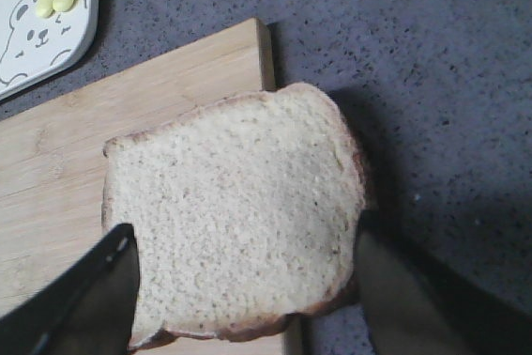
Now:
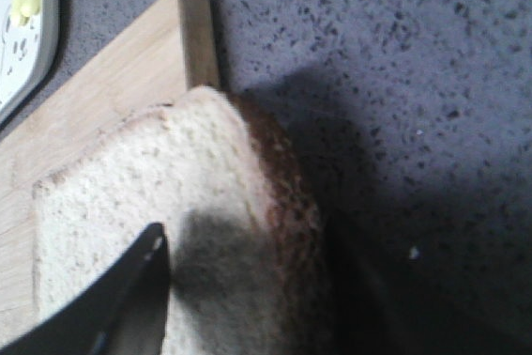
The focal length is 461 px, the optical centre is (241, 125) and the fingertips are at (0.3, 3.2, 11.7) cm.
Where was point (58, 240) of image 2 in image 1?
[138, 182]
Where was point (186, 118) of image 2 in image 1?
[286, 100]
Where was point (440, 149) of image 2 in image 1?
[437, 140]
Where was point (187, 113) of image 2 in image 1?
[288, 97]
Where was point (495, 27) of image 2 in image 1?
[472, 80]
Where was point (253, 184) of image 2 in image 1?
[343, 140]
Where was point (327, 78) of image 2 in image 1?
[364, 95]
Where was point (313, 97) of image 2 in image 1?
[353, 105]
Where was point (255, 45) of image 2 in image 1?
[307, 69]
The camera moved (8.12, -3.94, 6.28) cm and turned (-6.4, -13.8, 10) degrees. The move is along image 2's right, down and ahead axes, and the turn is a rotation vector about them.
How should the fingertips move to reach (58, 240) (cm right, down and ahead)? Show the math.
Match in image 1: (138, 182)
Lens distortion: small
With the camera's turn undone = (138, 182) rotated by (6.4, 13.8, -10) degrees = (257, 136)
Shift in x = 257 - 58 = 199 px
Pixels from centre = 257 - 241 = 16 px
Depth = (focal length × move right - pixels from centre × move ahead) / shift = (461 × 8.12 - 16 × 6.28) / 199 = (3743.32 - 100.48) / 199 = 3642.84 / 199 = 18.3 cm
Right of the camera = (x - centre x) × depth / focal length = (58 - 241) × 18.3 / 461 = -7.3 cm
Down from the camera = (y - centre y) × depth / focal length = (240 - 125) × 18.3 / 461 = 4.6 cm
Offset = (right, down, depth) - fingertips = (-7.3, 4.6, 18.3) - (0.3, 3.2, 11.7) = (-7.6, 1.4, 6.6) cm
Would the fingertips close on that exact spot? no
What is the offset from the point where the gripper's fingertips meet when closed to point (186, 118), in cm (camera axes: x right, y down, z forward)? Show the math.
Match in image 1: (286, 100)
Lens distortion: small
With the camera's turn undone = (286, 100) rotated by (6.4, 13.8, -10) degrees = (394, 27)
Shift in x = 394 - 186 = 208 px
Pixels from centre = 394 - 241 = 153 px
Depth = (focal length × move right - pixels from centre × move ahead) / shift = (461 × 8.12 - 153 × 6.28) / 208 = (3743.32 - 960.84) / 208 = 2782.48 / 208 = 13.4 cm
Right of the camera = (x - centre x) × depth / focal length = (186 - 241) × 13.4 / 461 = -1.6 cm
Down from the camera = (y - centre y) × depth / focal length = (118 - 125) × 13.4 / 461 = -0.2 cm
Offset = (right, down, depth) - fingertips = (-1.6, -0.2, 13.4) - (0.3, 3.2, 11.7) = (-1.9, -3.4, 1.7) cm
Would the fingertips close on that exact spot? no
